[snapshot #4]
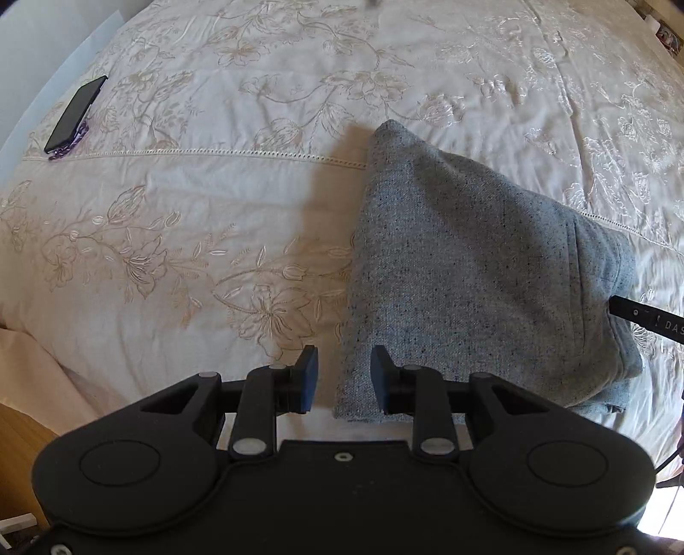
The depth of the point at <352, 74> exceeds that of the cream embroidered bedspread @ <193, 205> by 4.3 cm.
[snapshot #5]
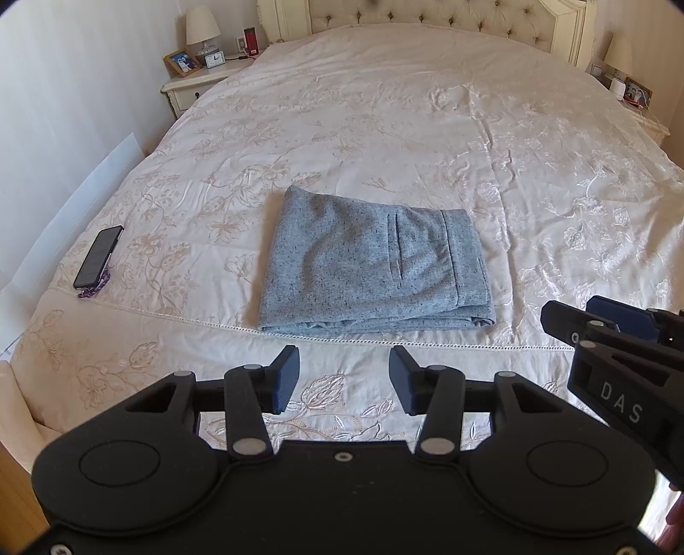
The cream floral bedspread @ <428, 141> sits 62.8 cm from the camera.
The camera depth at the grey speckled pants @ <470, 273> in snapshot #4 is 21.0 cm.
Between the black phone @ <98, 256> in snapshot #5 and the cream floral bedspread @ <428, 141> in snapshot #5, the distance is 73.4 cm.
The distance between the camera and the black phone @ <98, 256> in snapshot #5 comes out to 50.1 cm.
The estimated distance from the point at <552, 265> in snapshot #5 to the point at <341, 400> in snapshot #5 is 38.1 cm.
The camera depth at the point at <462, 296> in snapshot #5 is 36.8 cm.
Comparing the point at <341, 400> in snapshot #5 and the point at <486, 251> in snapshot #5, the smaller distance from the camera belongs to the point at <341, 400> in snapshot #5.
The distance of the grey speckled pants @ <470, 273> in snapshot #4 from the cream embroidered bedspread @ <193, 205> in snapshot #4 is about 24.7 cm.
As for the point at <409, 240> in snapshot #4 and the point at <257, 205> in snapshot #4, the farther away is the point at <257, 205> in snapshot #4.
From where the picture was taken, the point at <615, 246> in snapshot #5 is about 44.4 cm away.
